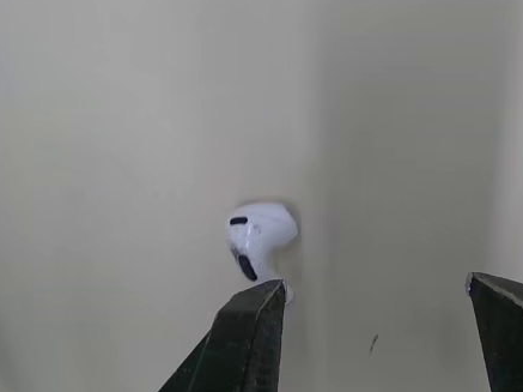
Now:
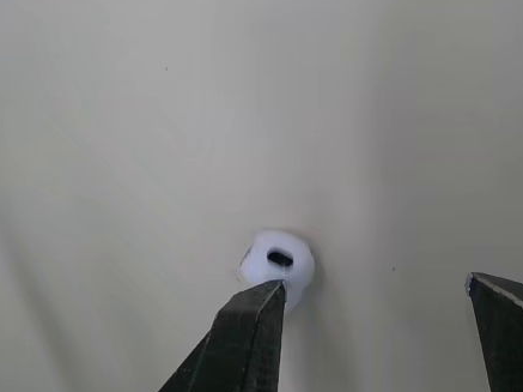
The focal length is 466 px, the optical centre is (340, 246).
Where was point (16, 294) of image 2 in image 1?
out of view
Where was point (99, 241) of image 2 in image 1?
out of view
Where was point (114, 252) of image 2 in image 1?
out of view
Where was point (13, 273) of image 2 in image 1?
out of view
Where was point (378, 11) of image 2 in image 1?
out of view
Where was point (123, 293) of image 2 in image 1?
out of view
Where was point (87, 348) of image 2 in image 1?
out of view
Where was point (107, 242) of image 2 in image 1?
out of view
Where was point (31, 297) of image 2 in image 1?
out of view
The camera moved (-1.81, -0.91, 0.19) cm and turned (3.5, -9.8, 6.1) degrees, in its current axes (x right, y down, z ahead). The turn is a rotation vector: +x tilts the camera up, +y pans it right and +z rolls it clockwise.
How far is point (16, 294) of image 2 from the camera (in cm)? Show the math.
Same point in image 1: out of view, so can't triangulate
Estimated depth ≈ 13.4 cm
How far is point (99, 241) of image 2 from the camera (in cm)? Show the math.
Same point in image 1: out of view, so can't triangulate
Estimated depth ≈ 12.7 cm
